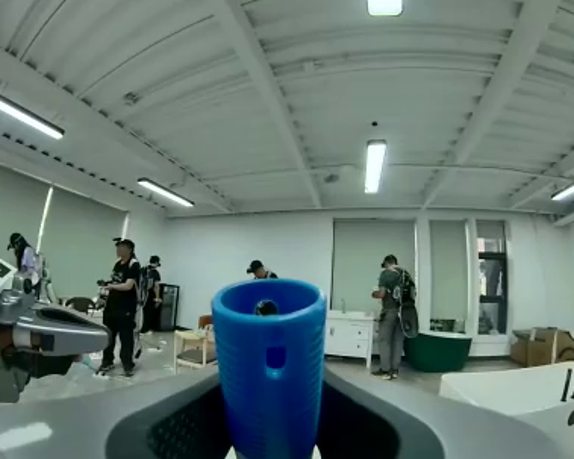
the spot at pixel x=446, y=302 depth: 3.507 m
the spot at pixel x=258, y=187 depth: 4.033 m
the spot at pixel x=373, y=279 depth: 4.005 m
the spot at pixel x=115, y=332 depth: 2.112 m
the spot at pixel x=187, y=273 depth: 4.914 m
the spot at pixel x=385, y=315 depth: 2.860 m
